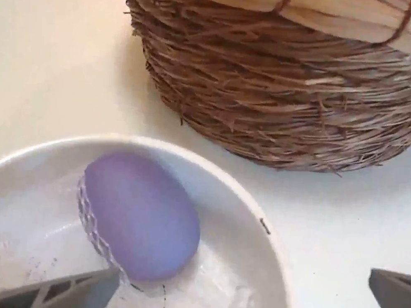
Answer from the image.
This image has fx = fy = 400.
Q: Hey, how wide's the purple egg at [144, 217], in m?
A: 0.053 m
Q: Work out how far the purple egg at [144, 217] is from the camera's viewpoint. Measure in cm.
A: 14.5 cm
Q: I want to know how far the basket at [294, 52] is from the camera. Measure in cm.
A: 15.3 cm
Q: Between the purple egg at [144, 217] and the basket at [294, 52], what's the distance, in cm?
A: 8.3 cm
